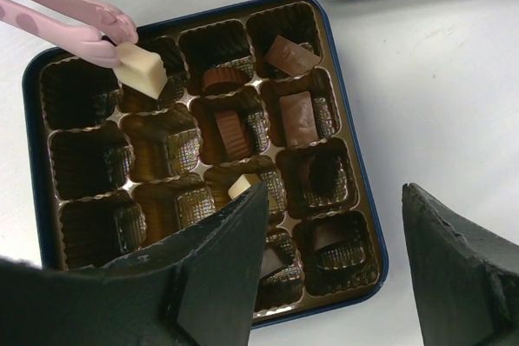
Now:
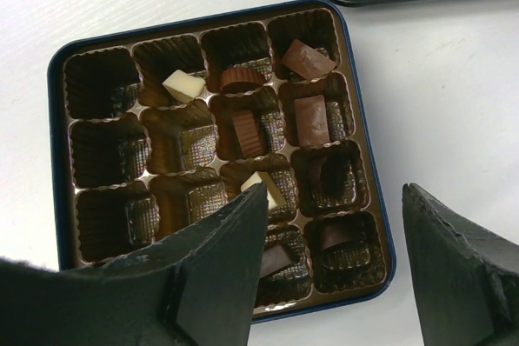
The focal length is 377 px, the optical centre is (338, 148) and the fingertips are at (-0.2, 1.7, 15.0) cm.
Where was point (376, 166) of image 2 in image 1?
[364, 164]
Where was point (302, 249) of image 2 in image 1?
[294, 251]
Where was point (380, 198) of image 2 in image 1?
[369, 197]
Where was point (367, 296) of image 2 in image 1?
[360, 298]
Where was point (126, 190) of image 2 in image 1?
[114, 199]
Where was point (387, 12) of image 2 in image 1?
[372, 2]
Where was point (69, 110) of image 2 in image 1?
[48, 121]
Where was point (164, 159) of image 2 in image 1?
[150, 166]
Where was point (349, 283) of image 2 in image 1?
[343, 284]
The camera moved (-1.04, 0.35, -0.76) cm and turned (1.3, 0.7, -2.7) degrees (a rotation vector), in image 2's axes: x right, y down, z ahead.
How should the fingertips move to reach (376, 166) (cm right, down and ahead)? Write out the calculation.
Same point in image 1: (364, 164)
Lens distortion: small
Without the rotation = (364, 164) rotated by (-1.3, -0.7, 2.7) degrees = (358, 174)
Shift in x = 358 - 376 = -18 px
Pixels from centre = 358 - 338 = 20 px
Depth = (focal length * move right - pixels from centre * move ahead) / shift = (377 * (-1.04) - 20 * (-0.76)) / (-18) = (-392.08 - (-15.2)) / (-18) = -376.88 / (-18) = 20.9 cm
Right of the camera = (x - centre x) * depth / focal length = (376 - 338) * 20.9 / 377 = 2.1 cm
Down from the camera = (y - centre y) * depth / focal length = (166 - 148) * 20.9 / 377 = 1.0 cm
From the fingertips = (right, down, depth) - fingertips = (2.1, 1.0, 20.9) - (-0.2, 1.7, 15.0) = (2.3, -0.7, 5.9) cm
Is that point where the fingertips would close? no
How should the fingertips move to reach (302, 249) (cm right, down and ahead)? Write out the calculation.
Same point in image 1: (294, 251)
Lens distortion: small
Without the rotation = (294, 251) rotated by (-1.3, -0.7, 2.7) degrees = (284, 258)
Shift in x = 284 - 302 = -18 px
Pixels from centre = 284 - 338 = -54 px
Depth = (focal length * move right - pixels from centre * move ahead) / shift = (377 * (-1.04) - (-54) * (-0.76)) / (-18) = (-392.08 - 41.04) / (-18) = -433.12 / (-18) = 24.1 cm
Right of the camera = (x - centre x) * depth / focal length = (302 - 338) * 24.1 / 377 = -2.3 cm
Down from the camera = (y - centre y) * depth / focal length = (249 - 148) * 24.1 / 377 = 6.5 cm
From the fingertips = (right, down, depth) - fingertips = (-2.3, 6.5, 24.1) - (-0.2, 1.7, 15.0) = (-2.1, 4.8, 9.1) cm
Is that point where the fingertips would close? no
